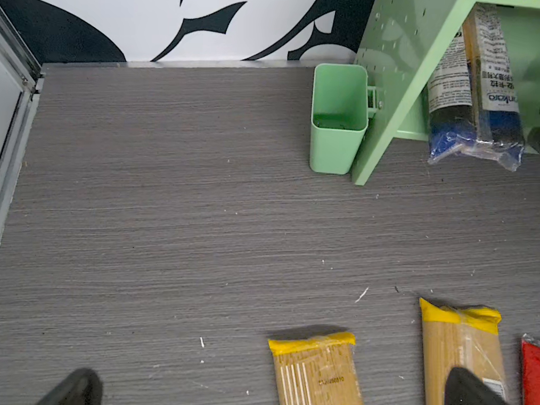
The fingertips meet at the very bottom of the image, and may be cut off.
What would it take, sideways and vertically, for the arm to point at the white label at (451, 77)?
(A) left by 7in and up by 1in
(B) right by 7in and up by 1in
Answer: B
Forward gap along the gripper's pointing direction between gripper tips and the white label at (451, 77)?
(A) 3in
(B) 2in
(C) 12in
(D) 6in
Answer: C
